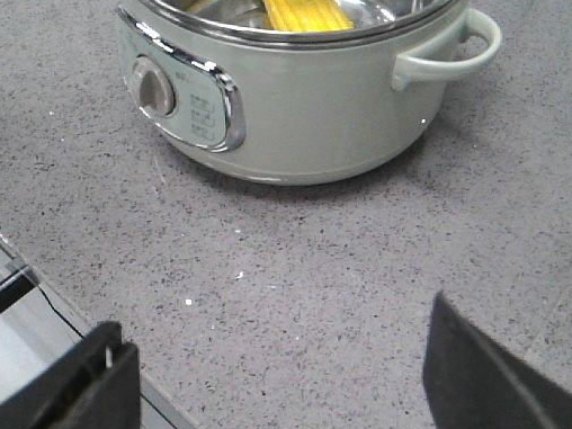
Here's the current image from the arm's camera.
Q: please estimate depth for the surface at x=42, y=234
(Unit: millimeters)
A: 383 millimetres
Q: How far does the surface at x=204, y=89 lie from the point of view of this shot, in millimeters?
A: 329 millimetres
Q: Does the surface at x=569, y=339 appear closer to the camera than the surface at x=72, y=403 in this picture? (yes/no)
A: no
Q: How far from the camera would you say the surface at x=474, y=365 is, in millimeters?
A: 93 millimetres
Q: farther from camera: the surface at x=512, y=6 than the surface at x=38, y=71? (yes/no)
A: yes
